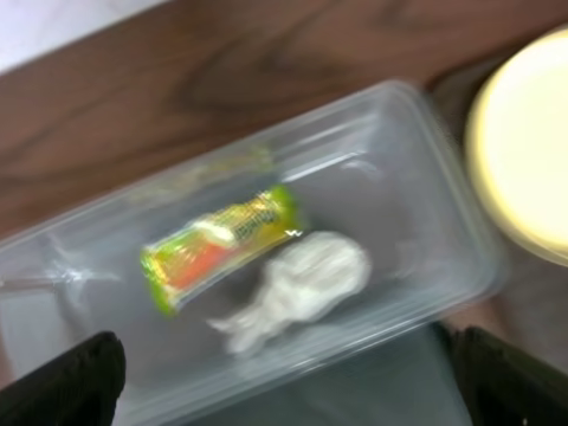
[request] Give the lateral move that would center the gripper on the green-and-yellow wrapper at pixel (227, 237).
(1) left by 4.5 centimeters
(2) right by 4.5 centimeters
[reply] (1) left by 4.5 centimeters
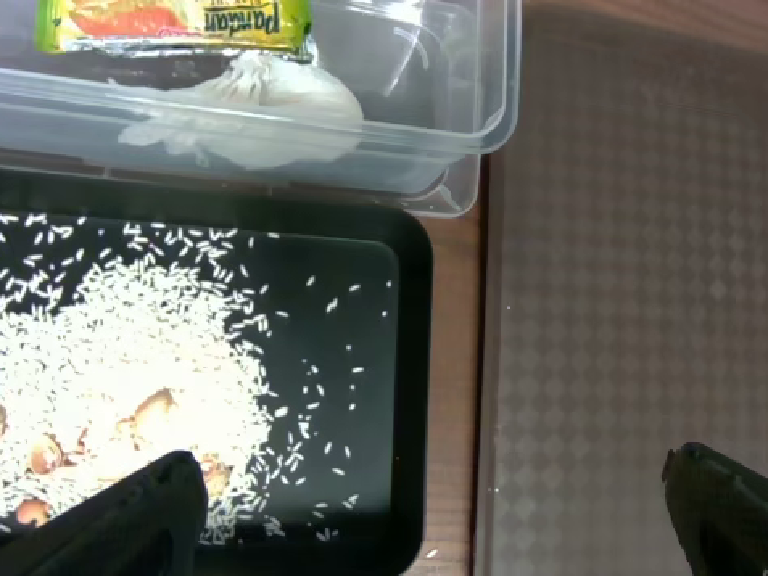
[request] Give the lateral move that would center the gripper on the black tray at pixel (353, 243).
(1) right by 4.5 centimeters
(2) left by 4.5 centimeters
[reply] (2) left by 4.5 centimeters
